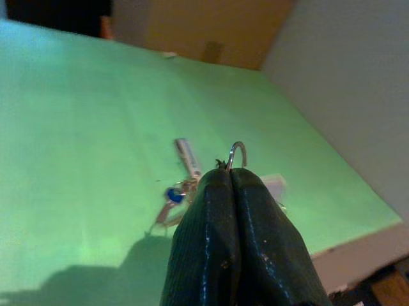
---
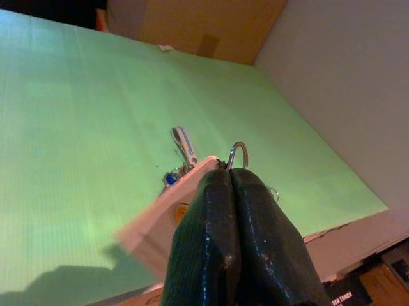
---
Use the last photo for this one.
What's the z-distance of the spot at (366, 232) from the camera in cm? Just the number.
51
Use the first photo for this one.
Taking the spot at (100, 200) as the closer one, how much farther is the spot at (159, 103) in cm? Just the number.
18
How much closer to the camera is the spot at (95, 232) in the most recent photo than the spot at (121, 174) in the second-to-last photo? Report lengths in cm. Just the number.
7
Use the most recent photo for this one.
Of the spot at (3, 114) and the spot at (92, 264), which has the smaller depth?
spot at (92, 264)
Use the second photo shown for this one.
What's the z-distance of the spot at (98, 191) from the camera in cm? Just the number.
25
